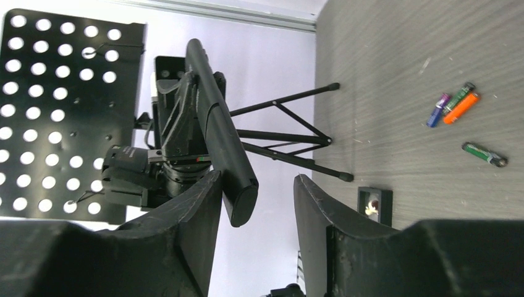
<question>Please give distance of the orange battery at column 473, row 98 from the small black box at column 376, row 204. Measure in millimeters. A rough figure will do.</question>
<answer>206 mm</answer>
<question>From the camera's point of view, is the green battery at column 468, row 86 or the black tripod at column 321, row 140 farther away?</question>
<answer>the black tripod</answer>
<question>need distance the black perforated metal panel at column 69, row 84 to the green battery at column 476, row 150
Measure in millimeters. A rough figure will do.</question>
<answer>652 mm</answer>
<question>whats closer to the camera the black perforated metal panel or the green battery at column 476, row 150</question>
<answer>the green battery</answer>
